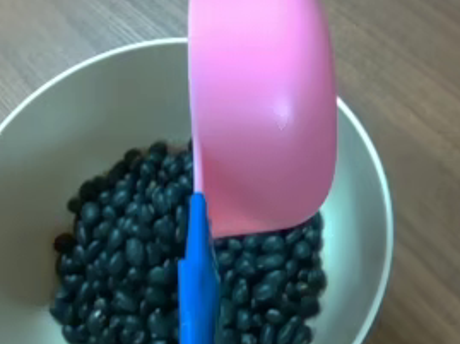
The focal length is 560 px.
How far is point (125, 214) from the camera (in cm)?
25.8
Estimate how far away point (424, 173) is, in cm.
31.0
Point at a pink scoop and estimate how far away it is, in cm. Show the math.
Position in the image: (262, 83)
Endpoints: (190, 104), (335, 96)
Span in pixels = √((335 − 190)² + (104 − 96)²) = 145 px
True span ≈ 3.3 cm
Distance = focal length × true span ÷ span in pixels = 560 × 3.3 ÷ 145 = 12.7 cm
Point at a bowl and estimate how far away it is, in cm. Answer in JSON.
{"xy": [110, 108], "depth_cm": 26.1}
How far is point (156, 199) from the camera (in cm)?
25.2
